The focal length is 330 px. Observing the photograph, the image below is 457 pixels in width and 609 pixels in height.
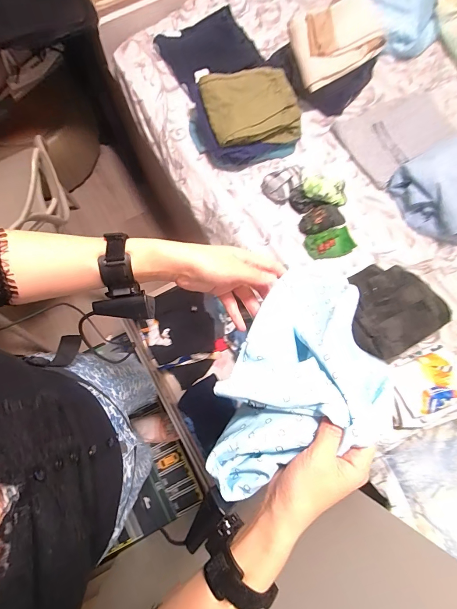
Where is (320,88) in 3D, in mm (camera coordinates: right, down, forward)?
(243, -574, 946)

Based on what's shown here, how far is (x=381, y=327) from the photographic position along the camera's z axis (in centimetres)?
79.9

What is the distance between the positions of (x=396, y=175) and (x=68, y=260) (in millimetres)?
899

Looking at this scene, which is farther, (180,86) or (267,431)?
(180,86)

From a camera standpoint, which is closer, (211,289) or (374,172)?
(211,289)

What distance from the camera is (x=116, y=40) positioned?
110.5 centimetres

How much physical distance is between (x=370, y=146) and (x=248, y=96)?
0.38 meters

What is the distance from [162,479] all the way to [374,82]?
159.6cm

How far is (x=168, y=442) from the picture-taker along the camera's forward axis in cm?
134.9

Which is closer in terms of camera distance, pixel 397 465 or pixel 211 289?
pixel 211 289

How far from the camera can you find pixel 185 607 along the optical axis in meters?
0.28

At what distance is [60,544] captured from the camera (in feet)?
0.71

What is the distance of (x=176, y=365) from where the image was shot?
1097 millimetres

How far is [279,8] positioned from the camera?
3.545 feet

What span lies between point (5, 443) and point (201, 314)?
0.86 meters

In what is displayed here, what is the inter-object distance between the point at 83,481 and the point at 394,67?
133.5 centimetres

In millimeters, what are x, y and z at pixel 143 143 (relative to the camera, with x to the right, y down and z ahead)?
(-437, -805, 1721)

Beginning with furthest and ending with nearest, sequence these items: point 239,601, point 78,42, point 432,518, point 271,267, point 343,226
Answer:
point 78,42 → point 343,226 → point 432,518 → point 271,267 → point 239,601

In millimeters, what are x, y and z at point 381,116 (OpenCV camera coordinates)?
(435, -533, 1012)

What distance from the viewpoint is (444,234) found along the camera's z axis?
0.90 m

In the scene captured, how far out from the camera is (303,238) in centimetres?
90.5

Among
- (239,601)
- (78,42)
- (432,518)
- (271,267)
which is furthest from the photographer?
(78,42)

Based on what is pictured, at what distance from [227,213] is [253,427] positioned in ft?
2.27
